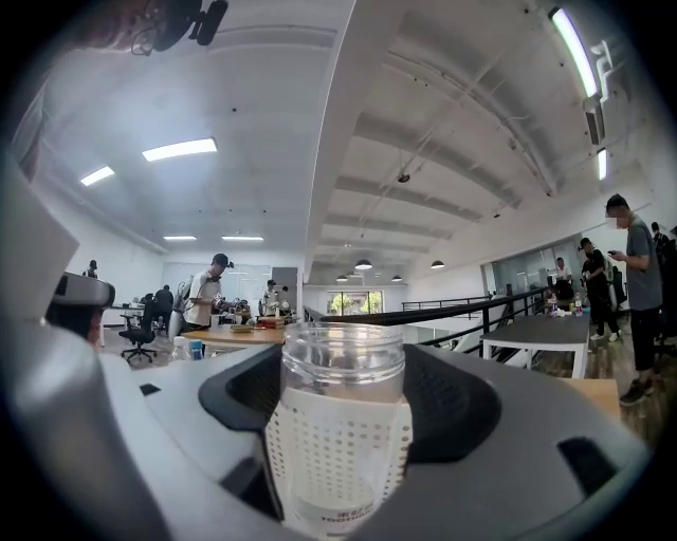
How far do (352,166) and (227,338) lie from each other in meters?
3.338

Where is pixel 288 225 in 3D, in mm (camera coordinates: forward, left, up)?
(5047, 1852, 1445)

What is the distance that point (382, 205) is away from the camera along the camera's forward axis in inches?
162.18

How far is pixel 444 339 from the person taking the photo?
3.505ft

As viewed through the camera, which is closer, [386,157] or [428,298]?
[386,157]

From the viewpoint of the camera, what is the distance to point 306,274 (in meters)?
5.395

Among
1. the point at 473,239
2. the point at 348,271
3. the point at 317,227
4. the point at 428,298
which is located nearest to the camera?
the point at 317,227

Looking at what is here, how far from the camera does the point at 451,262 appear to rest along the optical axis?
220.11 inches

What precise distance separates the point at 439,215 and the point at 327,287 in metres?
5.488

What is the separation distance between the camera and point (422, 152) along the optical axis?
2.288 metres

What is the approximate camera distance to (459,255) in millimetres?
5275

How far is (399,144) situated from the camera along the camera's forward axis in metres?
2.133

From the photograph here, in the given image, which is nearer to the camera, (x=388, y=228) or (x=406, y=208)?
(x=406, y=208)

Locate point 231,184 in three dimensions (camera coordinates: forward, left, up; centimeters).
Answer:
(297.9, 258.9, 194.5)

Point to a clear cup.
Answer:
(340, 433)

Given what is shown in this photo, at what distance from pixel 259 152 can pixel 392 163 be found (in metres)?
2.499

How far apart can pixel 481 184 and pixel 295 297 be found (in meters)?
6.098

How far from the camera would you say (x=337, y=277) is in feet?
24.755
